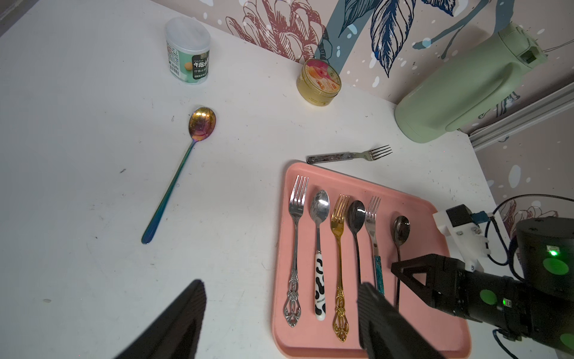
Checking alignment with the pink tray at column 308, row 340: does the arm go left or right? Use a full sentence. -> Aligning the TCP with the pink tray requires a shift to the right.
Where do I need to move, side to side and up and down, to be pointing at the fork at column 291, row 309 (cm)? Use a full sentence. -> To line the gripper up with the fork at column 291, row 309, it should move 1.2 cm to the right and 19.5 cm down.
Vertically, in the gripper's view, how far is the pink tray from the jaws' center line (cm)? Use a full sentence. -> In the eye-in-hand camera, the up/down gap between the gripper's aim and the pink tray is 22.5 cm down.
what's the forward distance to the pink tray from the fingertips along the tool axis
In cm, please. Use a full sentence. -> To be level with the pink tray, the gripper must still advance 8.8 cm.
